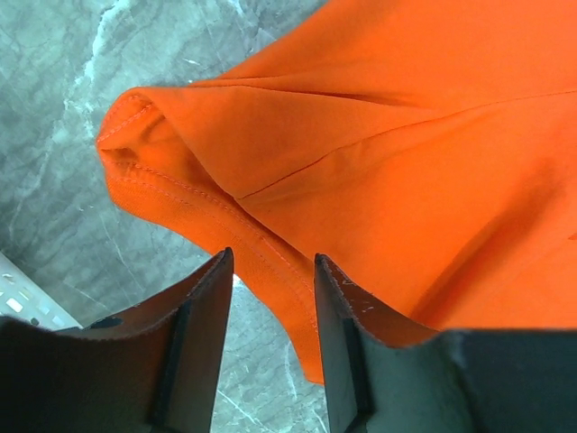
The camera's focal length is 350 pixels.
[request] Is the orange cloth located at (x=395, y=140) further left than the gripper is?
[reply] No
[request] By how much should the gripper move forward to bring its tips level with the orange cloth? (in millimeters) Tell me briefly.
[reply] That'd be 61 mm.
